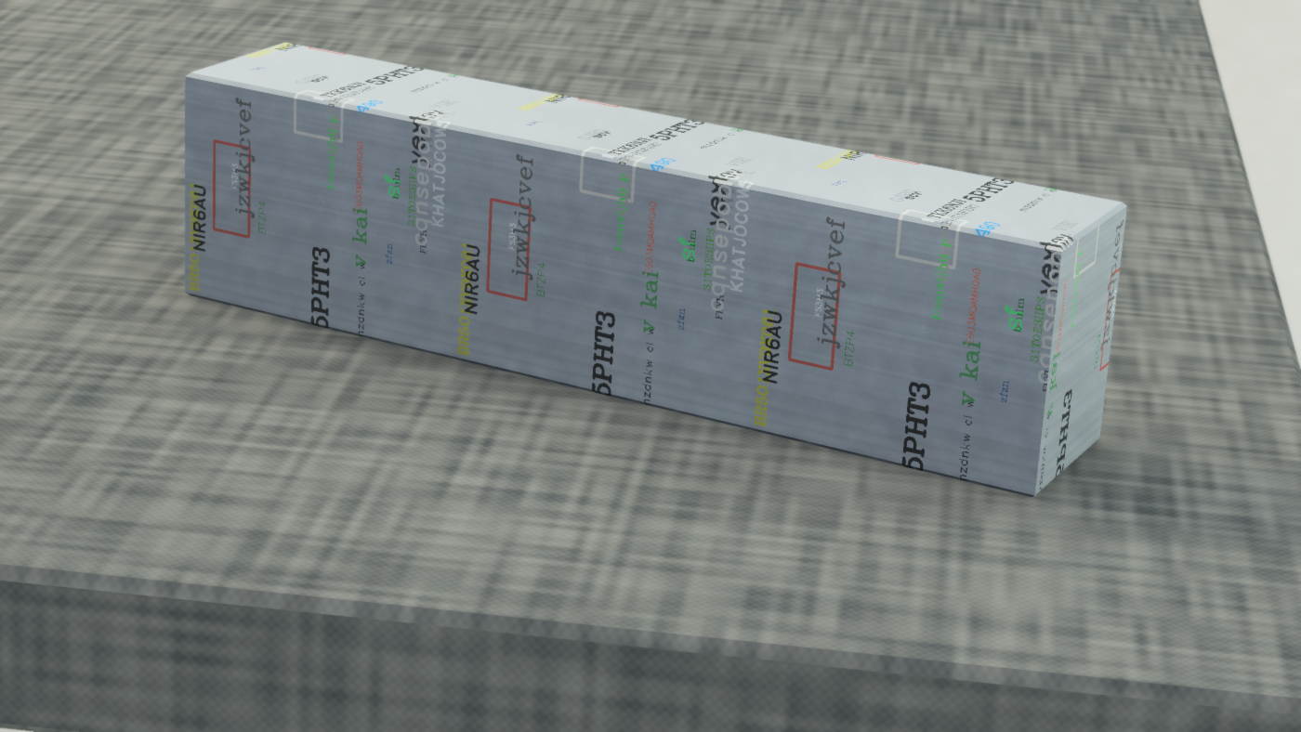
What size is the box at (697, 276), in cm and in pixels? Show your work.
Actual size ≈ 19.2 cm
Edges: (185, 179), (1109, 355)
Size in pixels = √((1109 − 185)² + (355 − 179)²) = 941 px
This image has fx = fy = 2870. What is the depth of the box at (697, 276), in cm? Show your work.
Distance from the camera = focal length × actual size ÷ size in pixels = 2870 × 19.2 ÷ 941 = 58.6 cm
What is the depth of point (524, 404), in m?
0.551
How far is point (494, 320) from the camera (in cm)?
56.5
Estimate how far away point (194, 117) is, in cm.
58.6
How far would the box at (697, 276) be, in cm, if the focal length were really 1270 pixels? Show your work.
Distance from the camera = focal length × actual size ÷ size in pixels = 1270 × 19.2 ÷ 941 = 25.9 cm
